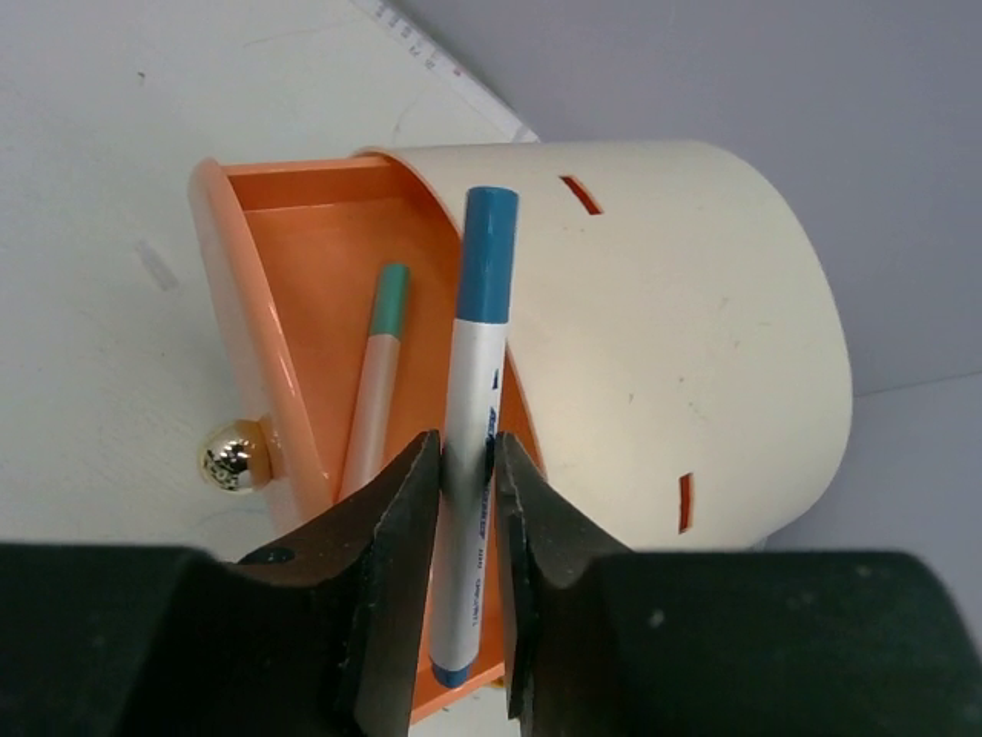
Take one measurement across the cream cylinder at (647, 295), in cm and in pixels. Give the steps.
Physical size ≈ 18.5 cm
Endpoints: (574, 145), (765, 536)
Size in the image = √((765 − 574)² + (536 − 145)²) = 435 px
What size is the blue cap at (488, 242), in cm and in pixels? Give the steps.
Physical size ≈ 3.0 cm
Endpoints: (481, 321), (493, 188)
Size in the image = √((493 − 481)² + (321 − 188)²) = 134 px
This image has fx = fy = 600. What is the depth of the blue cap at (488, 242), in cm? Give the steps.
Distance = focal length × physical size ÷ size in the image = 600 × 3.0 ÷ 134 = 13.4 cm
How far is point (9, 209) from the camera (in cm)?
34.4
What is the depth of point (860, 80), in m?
0.387
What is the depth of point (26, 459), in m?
0.323
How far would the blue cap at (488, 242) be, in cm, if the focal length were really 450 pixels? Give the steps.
Distance = focal length × physical size ÷ size in the image = 450 × 3.0 ÷ 134 = 10.1 cm
